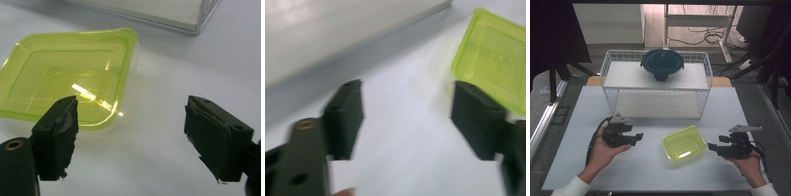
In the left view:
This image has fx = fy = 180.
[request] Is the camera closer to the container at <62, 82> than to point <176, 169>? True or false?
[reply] False
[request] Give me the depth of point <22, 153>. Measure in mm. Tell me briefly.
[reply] Relative to the camera, point <22, 153> sits at a depth of 60 millimeters.
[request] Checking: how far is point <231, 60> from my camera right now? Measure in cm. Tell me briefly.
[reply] Point <231, 60> has a depth from the camera of 20.4 centimeters.
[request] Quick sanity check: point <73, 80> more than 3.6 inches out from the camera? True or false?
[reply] True
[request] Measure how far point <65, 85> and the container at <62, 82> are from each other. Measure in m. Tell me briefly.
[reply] The direct distance between point <65, 85> and the container at <62, 82> works out to 0.008 meters.
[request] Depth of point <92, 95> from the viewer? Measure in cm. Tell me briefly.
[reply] The estimated depth of point <92, 95> from the camera is 20.7 centimeters.
